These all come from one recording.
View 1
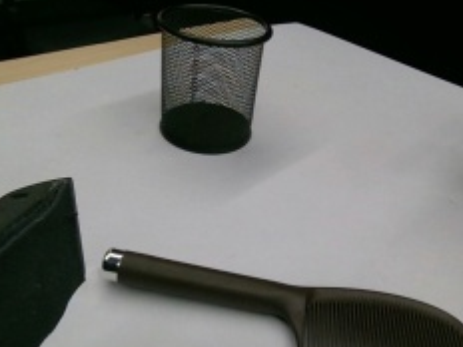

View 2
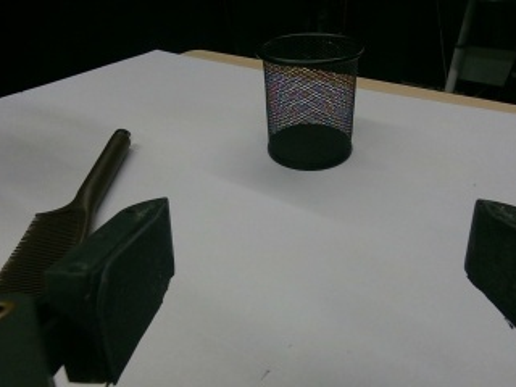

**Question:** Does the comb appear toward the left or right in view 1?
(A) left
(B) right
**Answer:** B

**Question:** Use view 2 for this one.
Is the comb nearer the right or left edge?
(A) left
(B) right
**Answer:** A

